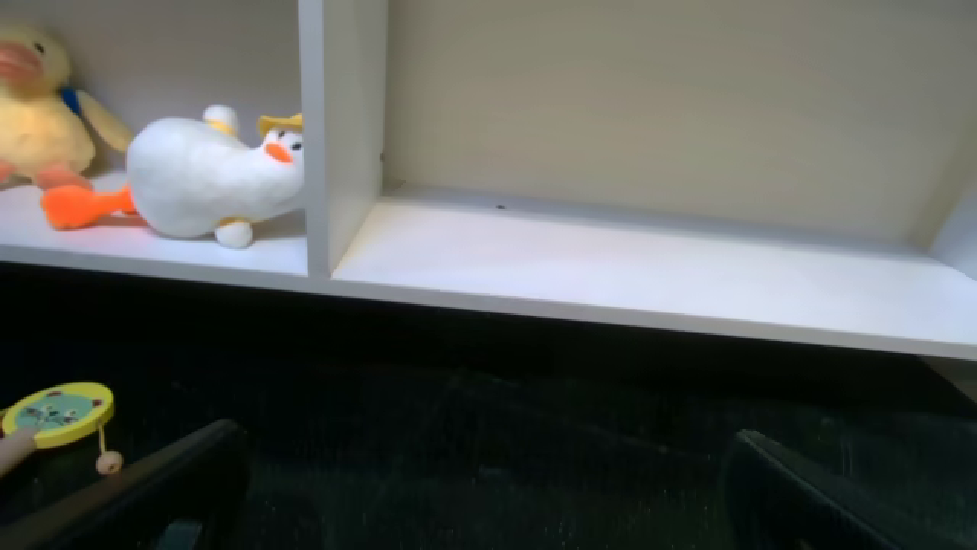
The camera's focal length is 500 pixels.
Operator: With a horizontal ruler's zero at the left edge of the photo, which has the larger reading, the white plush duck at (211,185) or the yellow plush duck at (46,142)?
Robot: the white plush duck
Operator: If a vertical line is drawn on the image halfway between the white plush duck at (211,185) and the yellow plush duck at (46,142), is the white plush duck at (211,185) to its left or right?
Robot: right
